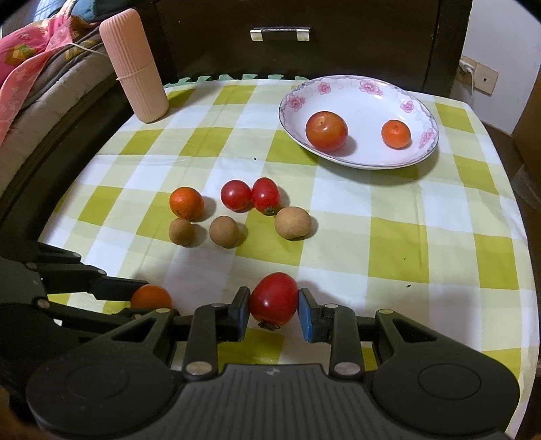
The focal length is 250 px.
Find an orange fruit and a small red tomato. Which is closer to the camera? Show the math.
Orange fruit: pixel (395, 132), depth ~ 22.7 cm
Small red tomato: pixel (275, 298), depth ~ 13.2 cm
Compare the depths: 13.2 < 22.7
Closer to the camera: small red tomato
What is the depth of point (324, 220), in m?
0.22
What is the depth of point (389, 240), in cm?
20.1
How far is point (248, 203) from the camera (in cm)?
22.9
